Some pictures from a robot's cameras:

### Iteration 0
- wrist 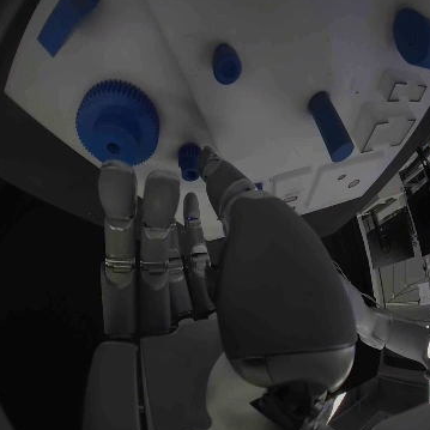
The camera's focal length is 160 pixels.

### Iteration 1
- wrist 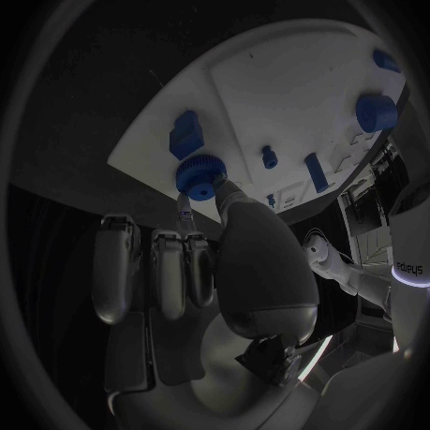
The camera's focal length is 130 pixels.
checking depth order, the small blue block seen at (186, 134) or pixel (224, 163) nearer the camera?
the small blue block seen at (186, 134)
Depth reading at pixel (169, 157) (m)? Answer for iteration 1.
0.117 m
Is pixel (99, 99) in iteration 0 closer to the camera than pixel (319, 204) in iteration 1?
yep
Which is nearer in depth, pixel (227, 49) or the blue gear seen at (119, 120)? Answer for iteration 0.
pixel (227, 49)
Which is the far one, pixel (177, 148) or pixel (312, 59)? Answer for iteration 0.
pixel (177, 148)
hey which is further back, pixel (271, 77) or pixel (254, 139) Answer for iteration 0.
pixel (254, 139)
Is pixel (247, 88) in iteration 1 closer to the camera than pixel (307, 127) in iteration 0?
yep
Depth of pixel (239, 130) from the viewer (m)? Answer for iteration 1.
0.089 m
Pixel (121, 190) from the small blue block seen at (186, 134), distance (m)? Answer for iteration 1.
0.132 m
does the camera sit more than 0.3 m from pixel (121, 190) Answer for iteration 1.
nope
